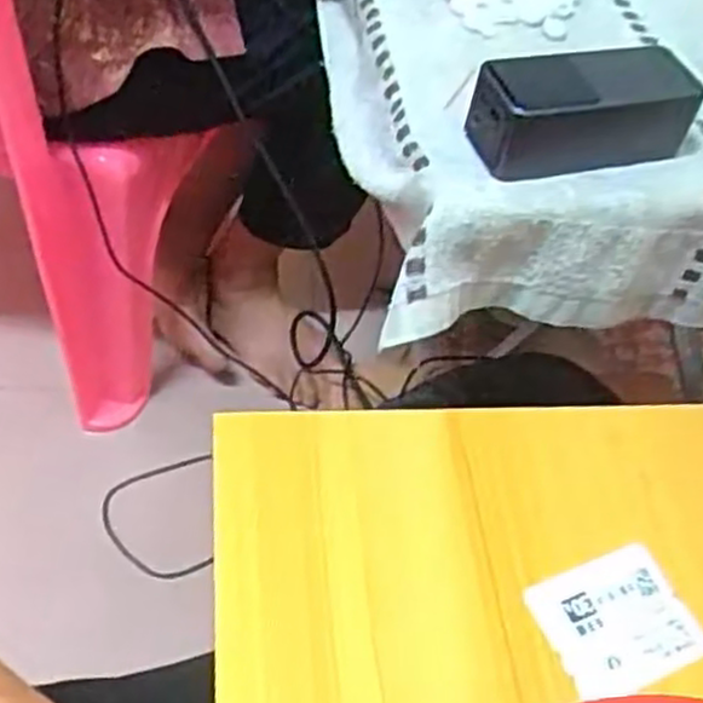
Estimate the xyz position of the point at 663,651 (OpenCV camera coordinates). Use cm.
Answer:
(11.8, 11.3, 33.6)

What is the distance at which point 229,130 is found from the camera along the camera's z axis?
2.681 feet

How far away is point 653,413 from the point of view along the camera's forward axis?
0.408 m

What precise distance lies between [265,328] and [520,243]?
21.57 inches

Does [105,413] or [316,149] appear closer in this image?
[316,149]

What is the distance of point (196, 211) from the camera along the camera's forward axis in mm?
922

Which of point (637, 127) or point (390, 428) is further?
point (637, 127)

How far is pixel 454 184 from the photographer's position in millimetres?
496

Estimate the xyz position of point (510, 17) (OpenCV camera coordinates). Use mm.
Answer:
(107, -227, 594)

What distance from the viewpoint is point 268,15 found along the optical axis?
71.5cm

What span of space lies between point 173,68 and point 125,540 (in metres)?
0.452

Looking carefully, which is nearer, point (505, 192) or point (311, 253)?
point (505, 192)

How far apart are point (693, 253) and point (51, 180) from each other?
1.696 feet

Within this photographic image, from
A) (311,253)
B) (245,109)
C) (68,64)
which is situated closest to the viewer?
(68,64)

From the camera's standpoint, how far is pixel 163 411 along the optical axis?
0.935m

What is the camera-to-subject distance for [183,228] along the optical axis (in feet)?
3.091

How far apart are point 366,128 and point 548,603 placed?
0.345 meters

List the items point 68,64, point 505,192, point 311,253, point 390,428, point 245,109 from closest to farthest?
point 390,428
point 505,192
point 68,64
point 245,109
point 311,253

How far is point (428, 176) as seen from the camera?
0.501m

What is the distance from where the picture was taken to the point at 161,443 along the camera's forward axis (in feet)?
3.037

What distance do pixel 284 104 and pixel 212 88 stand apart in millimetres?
65

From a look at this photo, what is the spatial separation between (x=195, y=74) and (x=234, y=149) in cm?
11.7

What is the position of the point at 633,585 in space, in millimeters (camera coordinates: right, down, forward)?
(112, 93, 353)
